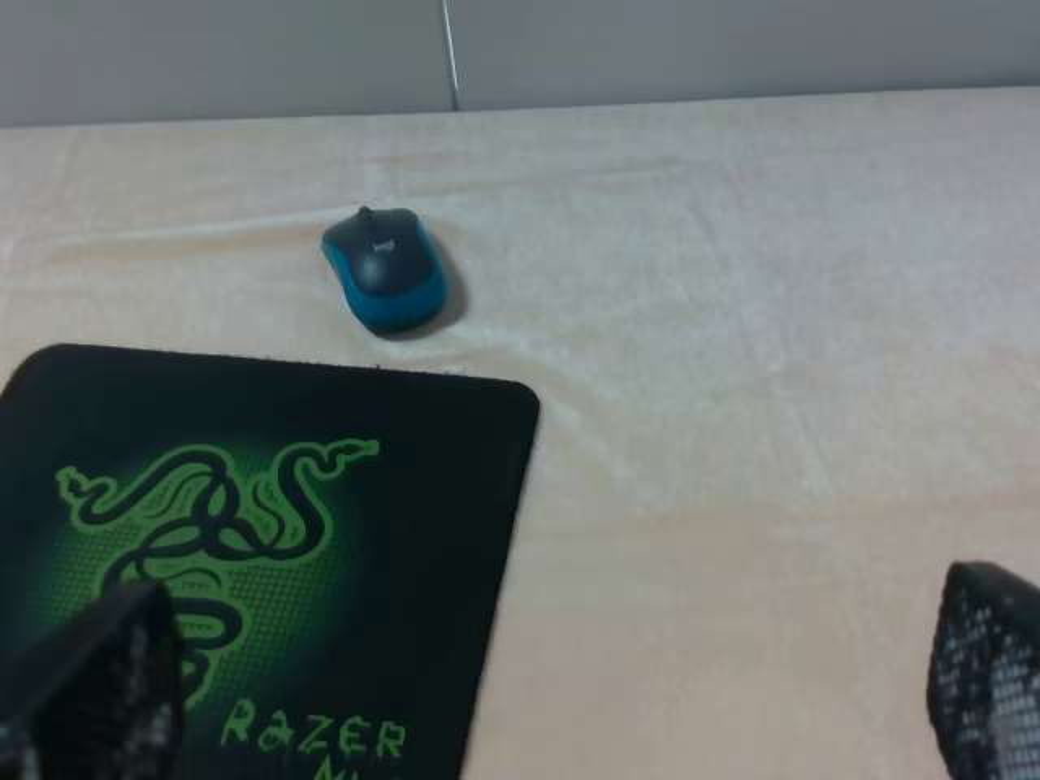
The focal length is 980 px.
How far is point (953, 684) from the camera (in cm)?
11.5
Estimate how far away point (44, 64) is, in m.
0.641
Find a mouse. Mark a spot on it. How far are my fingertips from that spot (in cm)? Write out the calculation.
Where the fingertips would meet: pixel (555, 648), depth ≈ 12.0 cm
Mouse: pixel (381, 252), depth ≈ 51.1 cm
Forward = object depth − fingertip depth = 51.1 − 12.0 = 39.1 cm
Right of the fingertips ≈ -7.6 cm
Down from the fingertips ≈ -10.6 cm
Total distance = √(forward² + right² + down²) = √(39.1² + (-7.6)² + (-10.6)²) = 41.2 cm
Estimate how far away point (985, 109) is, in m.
0.628
